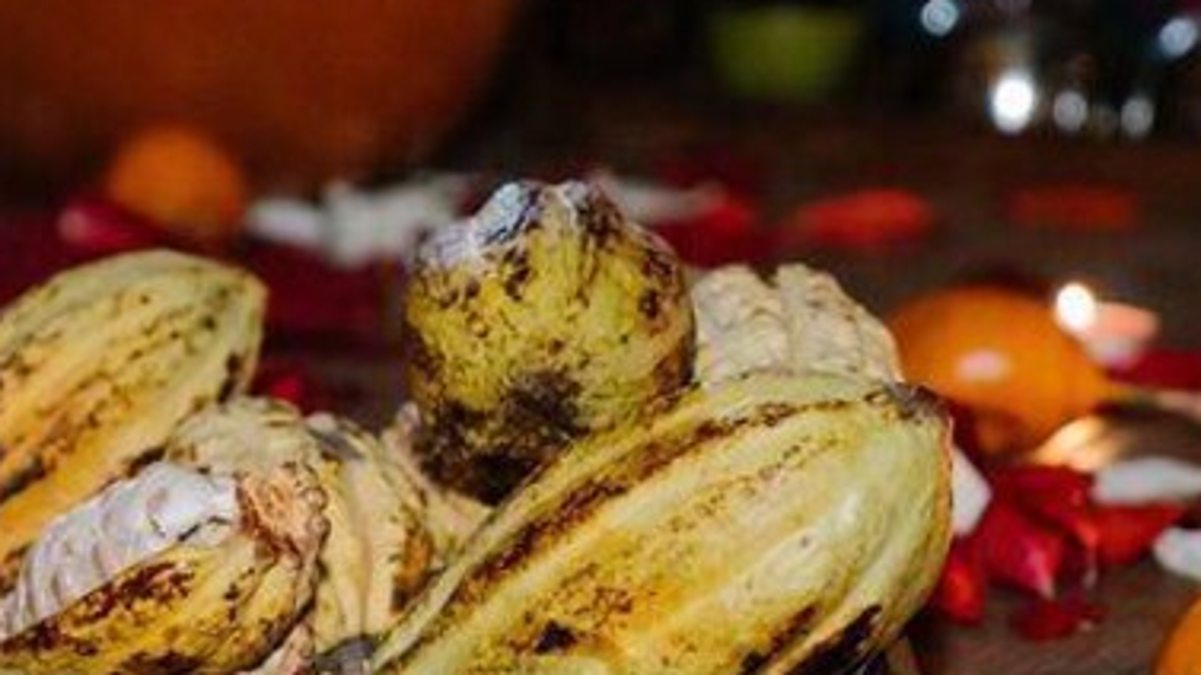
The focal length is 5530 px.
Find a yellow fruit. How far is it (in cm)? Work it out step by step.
Position in the image: (702, 546)
Endpoints: (383, 647), (944, 469)
Apparent size = √((944 - 383)² + (647 - 469)²) = 589 px
Actual size ≈ 13.3 cm
Depth = focal length × actual size / apparent size = 5530 × 13.3 / 589 = 124.9 cm
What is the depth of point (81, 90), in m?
2.07
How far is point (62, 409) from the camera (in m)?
1.38
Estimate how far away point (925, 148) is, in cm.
219.4
